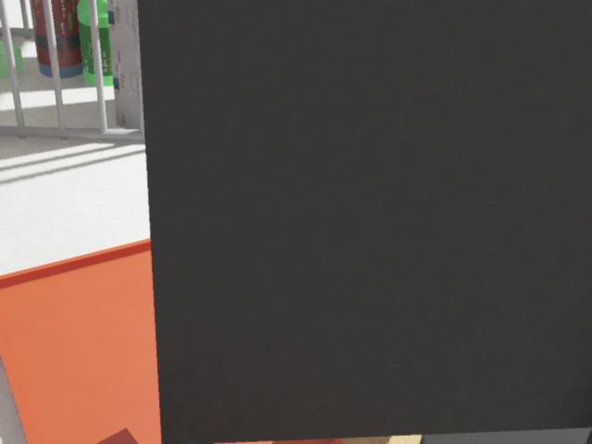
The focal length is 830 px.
* **the point at (68, 5) camera distance:** 40.0 inches
* **the point at (547, 143) camera distance:** 15.6 inches
* **farther item, the point at (166, 154) vs the point at (139, 411):** the point at (139, 411)
* **distance camera to the point at (334, 257):** 16.8 inches
